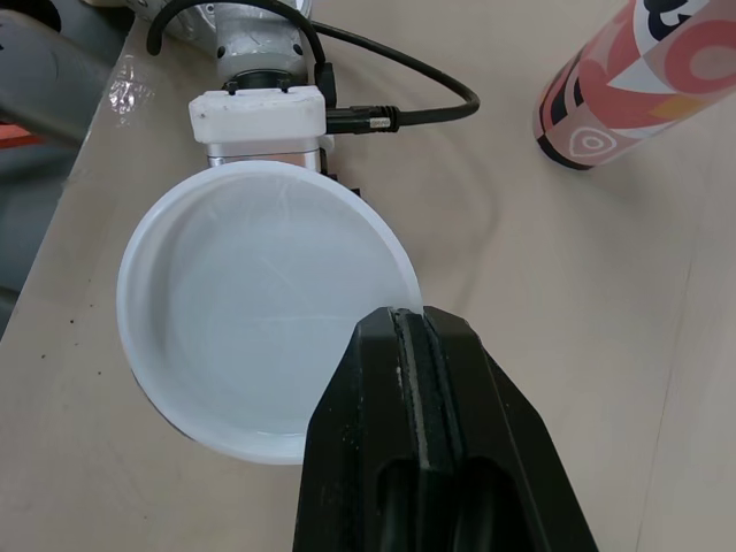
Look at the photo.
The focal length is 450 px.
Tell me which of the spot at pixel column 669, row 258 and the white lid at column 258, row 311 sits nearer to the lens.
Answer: white lid at column 258, row 311
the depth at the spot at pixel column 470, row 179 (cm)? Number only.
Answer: 27.6
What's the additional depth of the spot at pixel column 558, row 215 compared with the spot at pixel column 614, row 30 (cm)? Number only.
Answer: 6.5
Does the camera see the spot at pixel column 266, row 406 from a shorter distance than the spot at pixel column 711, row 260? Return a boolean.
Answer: true
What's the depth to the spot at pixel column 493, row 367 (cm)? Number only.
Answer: 7.2
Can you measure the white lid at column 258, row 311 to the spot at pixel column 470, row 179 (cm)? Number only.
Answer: 20.1
